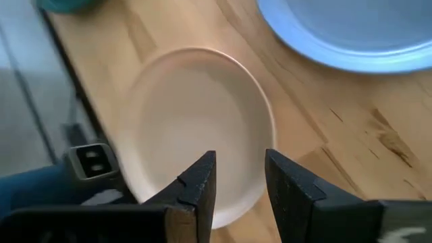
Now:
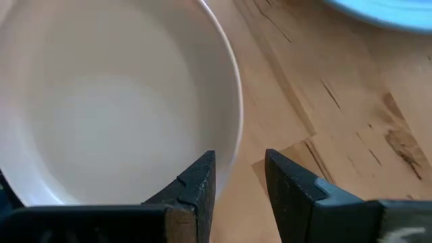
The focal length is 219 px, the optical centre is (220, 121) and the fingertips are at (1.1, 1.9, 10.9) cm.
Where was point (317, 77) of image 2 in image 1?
[325, 104]
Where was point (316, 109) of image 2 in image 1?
[326, 124]
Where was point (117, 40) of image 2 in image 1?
[191, 94]
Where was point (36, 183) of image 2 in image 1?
[144, 188]
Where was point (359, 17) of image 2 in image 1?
[340, 70]
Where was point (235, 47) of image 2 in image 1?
[266, 90]
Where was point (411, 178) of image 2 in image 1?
[403, 167]
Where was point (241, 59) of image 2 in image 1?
[271, 97]
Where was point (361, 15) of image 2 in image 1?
[342, 69]
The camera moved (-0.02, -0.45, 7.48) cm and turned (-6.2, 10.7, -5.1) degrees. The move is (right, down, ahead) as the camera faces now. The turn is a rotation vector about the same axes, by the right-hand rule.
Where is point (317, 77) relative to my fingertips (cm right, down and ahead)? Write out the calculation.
In image 1: (325, 104)
Lens distortion: small
With the camera's turn undone = (325, 104) rotated by (6.2, -10.7, 5.1) degrees = (281, 89)
Shift in x = 281 - 317 = -36 px
Pixels from centre = 281 - 220 = 61 px
Depth = (focal length × move right - pixels from centre × move ahead) / shift = (219 × (-0.02) - 61 × 7.48) / (-36) = (-4.38 - 456.28) / (-36) = -460.66 / (-36) = 12.8 cm
Right of the camera = (x - centre x) × depth / focal length = (317 - 220) × 12.8 / 219 = 5.7 cm
Down from the camera = (y - centre y) × depth / focal length = (77 - 121) × 12.8 / 219 = -2.6 cm
Offset = (right, down, depth) - fingertips = (5.7, -2.6, 12.8) - (1.1, 1.9, 10.9) = (4.6, -4.5, 1.9) cm
Between the fingers? no
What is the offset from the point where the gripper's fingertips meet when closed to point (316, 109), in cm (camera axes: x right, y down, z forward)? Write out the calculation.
In image 1: (326, 124)
Lens distortion: small
With the camera's turn undone = (326, 124) rotated by (6.2, -10.7, 5.1) degrees = (280, 108)
Shift in x = 280 - 316 = -36 px
Pixels from centre = 280 - 220 = 60 px
Depth = (focal length × move right - pixels from centre × move ahead) / shift = (219 × (-0.02) - 60 × 7.48) / (-36) = (-4.38 - 448.8) / (-36) = -453.18 / (-36) = 12.6 cm
Right of the camera = (x - centre x) × depth / focal length = (316 - 220) × 12.6 / 219 = 5.5 cm
Down from the camera = (y - centre y) × depth / focal length = (109 - 121) × 12.6 / 219 = -0.7 cm
Offset = (right, down, depth) - fingertips = (5.5, -0.7, 12.6) - (1.1, 1.9, 10.9) = (4.4, -2.6, 1.7) cm
Between the fingers? no
